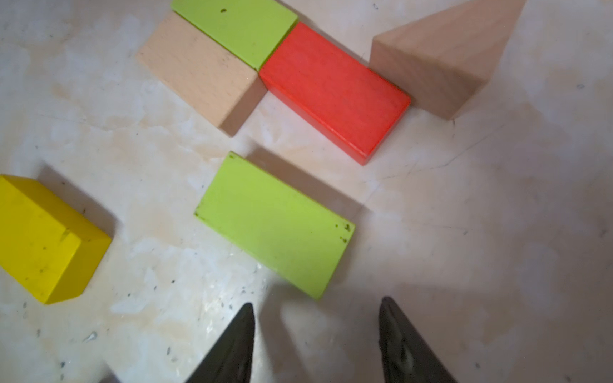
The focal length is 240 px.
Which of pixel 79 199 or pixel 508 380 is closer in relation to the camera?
pixel 508 380

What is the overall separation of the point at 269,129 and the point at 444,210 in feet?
0.278

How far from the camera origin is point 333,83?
9.8 cm

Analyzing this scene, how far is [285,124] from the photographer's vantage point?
115 millimetres

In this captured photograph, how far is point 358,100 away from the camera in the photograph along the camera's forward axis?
96 millimetres

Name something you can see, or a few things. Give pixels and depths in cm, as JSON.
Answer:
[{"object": "wood wedge", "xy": [440, 54], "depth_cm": 7.9}, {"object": "loose lime brick", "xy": [276, 224], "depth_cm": 9.5}, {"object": "wood brick", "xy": [198, 69], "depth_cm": 11.0}, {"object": "red-orange brick", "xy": [335, 89], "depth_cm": 9.8}]

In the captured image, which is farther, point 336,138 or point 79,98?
point 79,98

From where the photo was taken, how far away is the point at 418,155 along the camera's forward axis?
4.09 inches

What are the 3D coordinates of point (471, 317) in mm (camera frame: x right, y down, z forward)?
(64, 45, 93)

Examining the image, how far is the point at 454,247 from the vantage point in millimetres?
97

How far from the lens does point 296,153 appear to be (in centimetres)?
11.2

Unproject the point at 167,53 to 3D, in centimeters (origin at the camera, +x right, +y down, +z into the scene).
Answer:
(-6.6, -6.2, 11.4)

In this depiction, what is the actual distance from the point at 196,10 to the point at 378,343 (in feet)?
0.528

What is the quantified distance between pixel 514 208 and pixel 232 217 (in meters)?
0.114

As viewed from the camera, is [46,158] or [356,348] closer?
[356,348]

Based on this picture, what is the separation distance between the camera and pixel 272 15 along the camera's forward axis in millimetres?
107

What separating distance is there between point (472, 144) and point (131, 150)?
6.46 inches

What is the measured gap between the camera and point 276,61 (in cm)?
10.4
